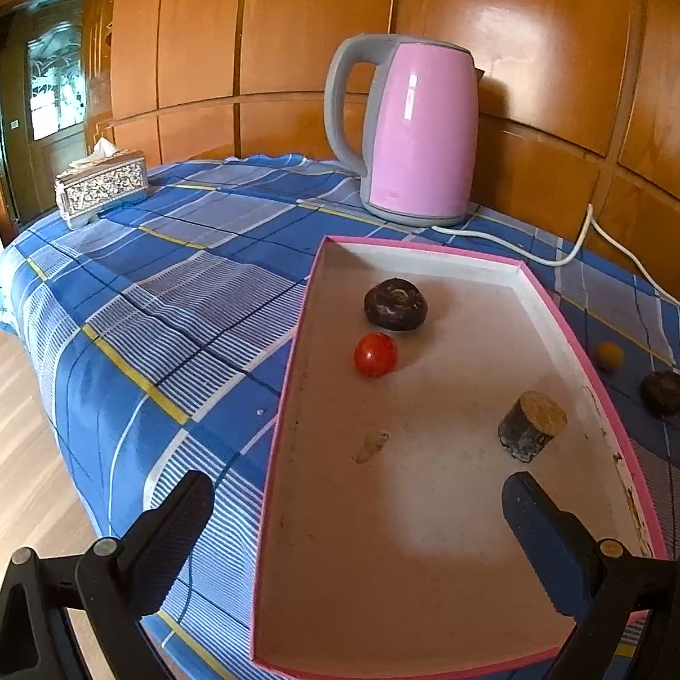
In this photo, of the pink kettle and the dark round fruit, the one closer to the camera is the dark round fruit.
For the blue checked cloth versus the tissue box, the deeper object is the tissue box.
The nearer to the camera, of the red tomato and the short brown stump, is the short brown stump.
